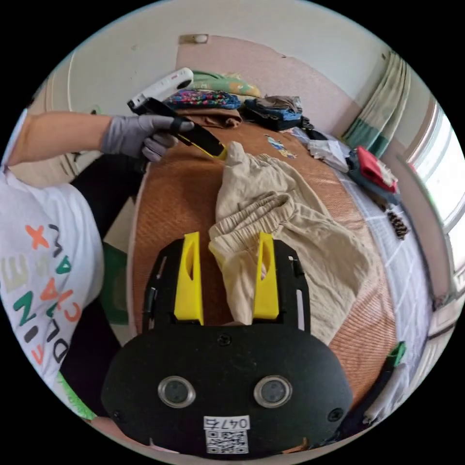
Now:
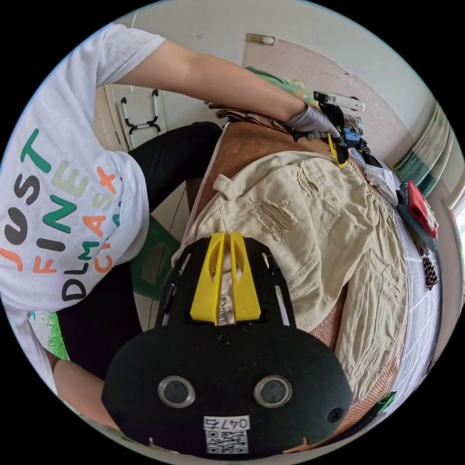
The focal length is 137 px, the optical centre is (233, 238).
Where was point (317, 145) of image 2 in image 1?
[253, 132]
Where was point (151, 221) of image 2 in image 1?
[105, 249]
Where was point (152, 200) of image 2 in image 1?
[102, 226]
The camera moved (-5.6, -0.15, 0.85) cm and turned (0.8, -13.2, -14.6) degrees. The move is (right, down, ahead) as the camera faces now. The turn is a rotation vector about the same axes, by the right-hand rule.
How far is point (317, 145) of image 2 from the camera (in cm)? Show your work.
In image 1: (253, 132)
Lens distortion: too large to triangulate
Depth ≈ 51.3 cm
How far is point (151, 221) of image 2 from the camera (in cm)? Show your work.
In image 1: (105, 249)
Lens distortion: too large to triangulate
Depth ≈ 50.6 cm
